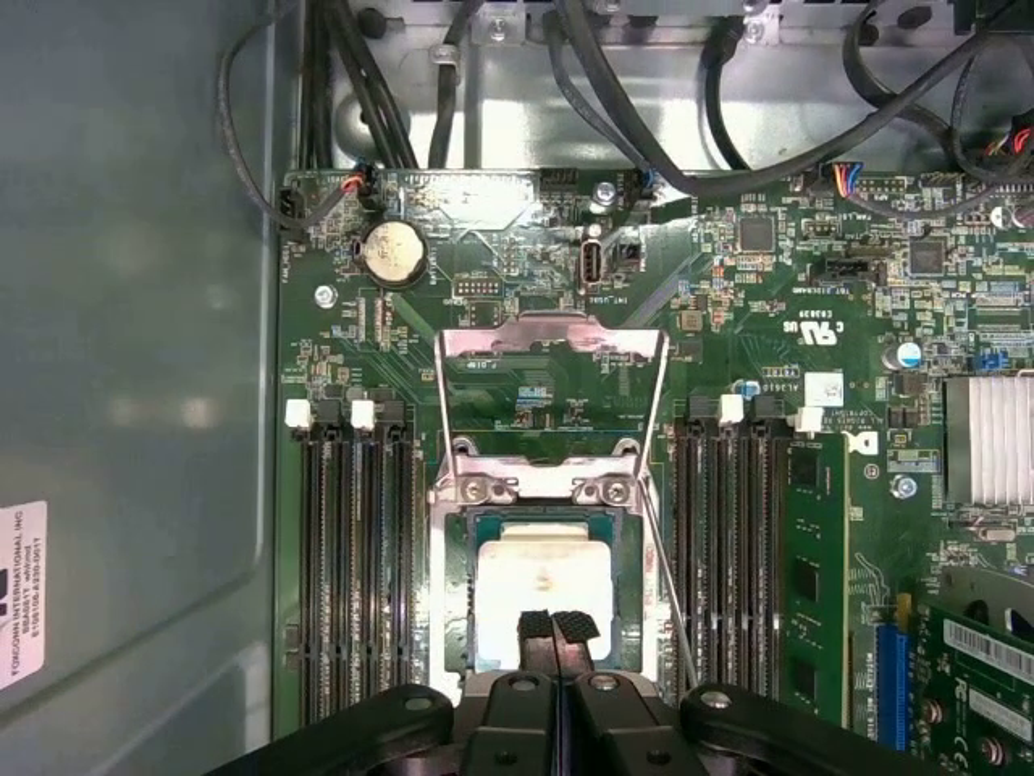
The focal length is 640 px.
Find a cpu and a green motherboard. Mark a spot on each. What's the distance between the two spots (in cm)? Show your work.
Cpu: pixel (542, 569), depth ~ 20.6 cm
Green motherboard: pixel (808, 291), depth ~ 21.7 cm
Difference in the image plane ~ 12.9 cm
Depth difference = 21.7 - 20.6 = 1.1 cm
Distance = sqrt(difference in the image plane**2 + depth difference**2) = sqrt(12.9**2 + 1.1**2) = 12.9 cm
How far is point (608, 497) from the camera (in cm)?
20.9
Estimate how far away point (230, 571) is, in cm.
18.8
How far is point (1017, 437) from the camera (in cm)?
20.5
